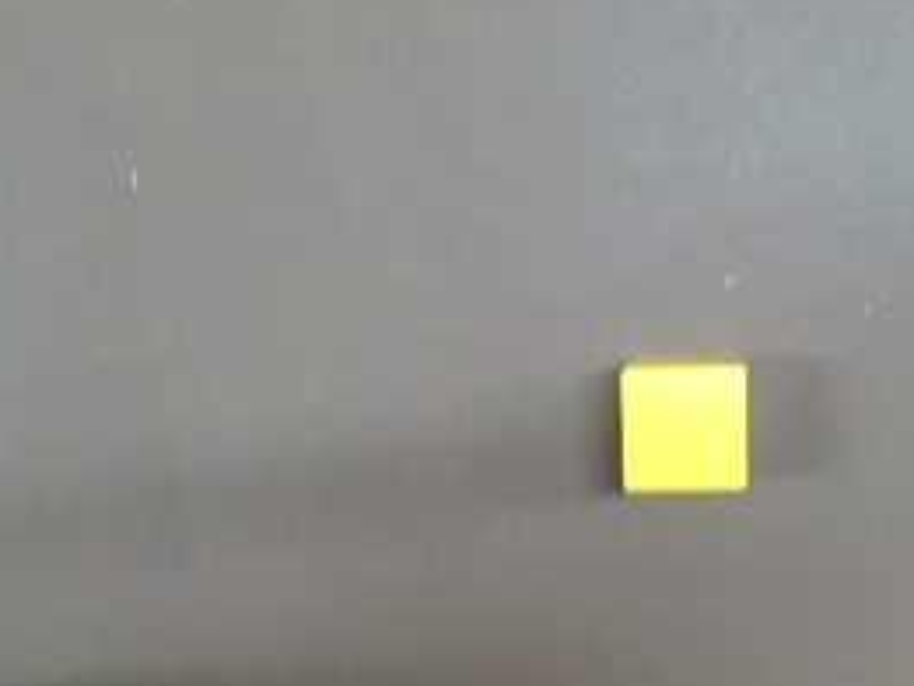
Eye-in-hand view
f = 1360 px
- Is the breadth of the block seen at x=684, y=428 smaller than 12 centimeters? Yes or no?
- Yes
